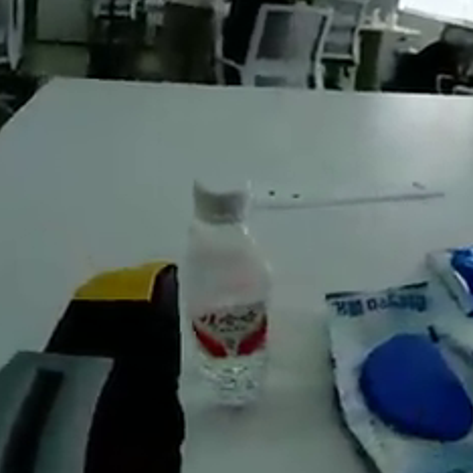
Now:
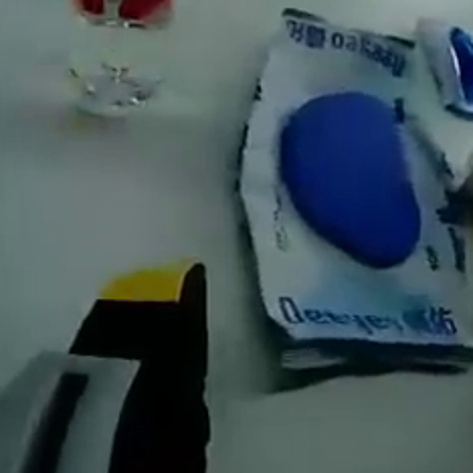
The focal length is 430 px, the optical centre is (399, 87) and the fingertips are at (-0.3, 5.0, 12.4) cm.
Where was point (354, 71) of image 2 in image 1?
[392, 320]
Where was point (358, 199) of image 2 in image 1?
[426, 403]
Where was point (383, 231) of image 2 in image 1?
[449, 417]
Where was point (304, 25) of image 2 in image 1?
[344, 302]
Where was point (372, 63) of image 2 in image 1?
[402, 310]
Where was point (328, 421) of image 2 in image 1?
out of view
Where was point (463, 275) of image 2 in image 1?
out of view
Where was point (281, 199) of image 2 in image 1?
[374, 421]
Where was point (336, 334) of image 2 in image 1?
out of view
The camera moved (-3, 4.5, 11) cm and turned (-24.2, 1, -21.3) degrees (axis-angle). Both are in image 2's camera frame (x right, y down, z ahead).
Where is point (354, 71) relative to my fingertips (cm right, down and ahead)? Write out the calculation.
In image 1: (392, 320)
Lens distortion: too large to triangulate
Depth by eye ≈ 27.8 cm
Right of the camera = (x - centre x) · depth / focal length = (354 - 399) · 27.8 / 430 = -2.9 cm
Down from the camera = (y - centre y) · depth / focal length = (71 - 87) · 27.8 / 430 = -1.0 cm
Offset = (right, down, depth) - fingertips = (-2.9, -1.0, 27.8) - (-0.3, 5.0, 12.4) = (-2.6, -6.0, 15.4) cm
Between the fingers? no
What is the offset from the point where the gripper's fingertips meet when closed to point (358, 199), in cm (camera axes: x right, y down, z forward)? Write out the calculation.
In image 1: (426, 403)
Lens distortion: too large to triangulate
Depth by eye ≈ 21.0 cm
Right of the camera ≈ -2.1 cm
Down from the camera ≈ 5.6 cm
Offset = (right, down, depth) - fingertips = (-2.1, 5.6, 21.0) - (-0.3, 5.0, 12.4) = (-1.8, 0.6, 8.6) cm
Between the fingers? no
